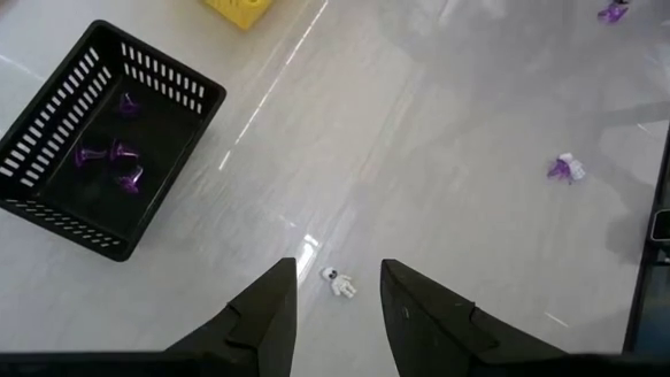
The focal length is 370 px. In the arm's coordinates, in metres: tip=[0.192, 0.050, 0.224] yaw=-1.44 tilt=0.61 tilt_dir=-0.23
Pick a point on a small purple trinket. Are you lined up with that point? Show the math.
Small purple trinket: at (128, 179)
Spot straight below the gripper: (257, 287)
Offset right in the picture ≈ -0.111 m
Offset up in the picture ≈ 0.089 m
Picture right, in the arm's axes = (cos(yaw), sin(yaw)) = (cos(-1.44), sin(-1.44)) = (0.130, -0.991)
Picture up, in the arm's axes = (-sin(yaw), cos(yaw)) = (0.991, 0.130)
Move = offset right * picture right + offset up * picture up = -0.111 * (0.130, -0.991) + 0.089 * (0.991, 0.130) = (0.074, 0.122) m
New position = tip + move = (0.192, 0.050) + (0.074, 0.122) = (0.266, 0.172) m
Distance to move = sqrt(0.074^2 + 0.122^2) = 0.143 m
Lined up (within 0.02 m)? 0.143 >= 0.02, so no
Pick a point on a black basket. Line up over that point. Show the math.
Black basket: at (67, 197)
Spot straight below the gripper: (257, 287)
Offset right in the picture ≈ -0.156 m
Offset up in the picture ≈ 0.072 m
Picture right, in the arm's axes = (cos(yaw), sin(yaw)) = (cos(-1.44), sin(-1.44)) = (0.130, -0.991)
Picture up, in the arm's axes = (-sin(yaw), cos(yaw)) = (0.991, 0.130)
Move = offset right * picture right + offset up * picture up = -0.156 * (0.130, -0.991) + 0.072 * (0.991, 0.130) = (0.051, 0.164) m
New position = tip + move = (0.192, 0.050) + (0.051, 0.164) = (0.243, 0.214) m
Distance to move = sqrt(0.051^2 + 0.164^2) = 0.172 m
Lined up already (within 0.02 m)? 0.172 >= 0.02, so no
